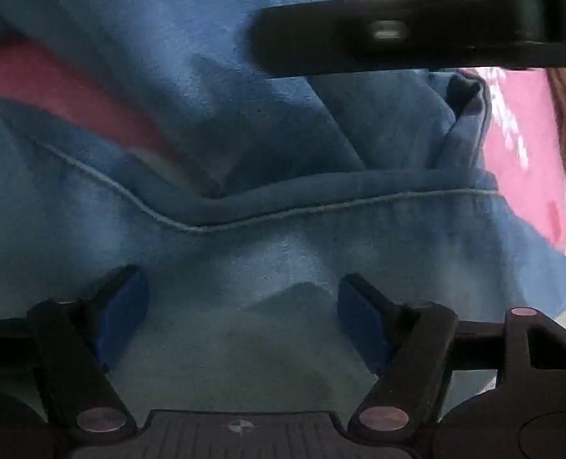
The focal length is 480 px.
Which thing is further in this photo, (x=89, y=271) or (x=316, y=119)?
(x=316, y=119)

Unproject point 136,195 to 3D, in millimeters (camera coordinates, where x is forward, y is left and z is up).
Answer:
(139, 44, 10)

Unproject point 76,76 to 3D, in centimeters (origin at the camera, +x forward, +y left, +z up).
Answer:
(13.7, 6.6, 4.8)

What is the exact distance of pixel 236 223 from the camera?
0.485 feet

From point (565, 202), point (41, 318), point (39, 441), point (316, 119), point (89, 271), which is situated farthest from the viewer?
point (565, 202)

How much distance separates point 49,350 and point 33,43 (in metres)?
0.103

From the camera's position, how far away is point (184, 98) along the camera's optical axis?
0.455 ft

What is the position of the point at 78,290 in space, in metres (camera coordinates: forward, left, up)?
(0.125, 0.057, -0.018)

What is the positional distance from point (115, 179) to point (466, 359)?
0.107 m

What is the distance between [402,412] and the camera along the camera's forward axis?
66 mm

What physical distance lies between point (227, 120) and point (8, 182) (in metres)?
0.069

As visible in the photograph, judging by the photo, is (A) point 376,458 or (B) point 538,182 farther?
(B) point 538,182

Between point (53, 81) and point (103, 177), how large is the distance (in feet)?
0.120

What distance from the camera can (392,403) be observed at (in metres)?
0.068

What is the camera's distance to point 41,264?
117 mm

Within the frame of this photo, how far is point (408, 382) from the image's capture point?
0.073 meters

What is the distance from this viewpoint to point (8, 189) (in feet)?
0.360

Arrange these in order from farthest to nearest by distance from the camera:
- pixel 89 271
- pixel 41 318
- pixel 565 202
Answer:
1. pixel 565 202
2. pixel 89 271
3. pixel 41 318

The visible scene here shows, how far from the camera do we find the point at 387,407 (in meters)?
0.067

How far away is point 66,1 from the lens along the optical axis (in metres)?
0.116

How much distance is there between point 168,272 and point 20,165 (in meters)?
0.054
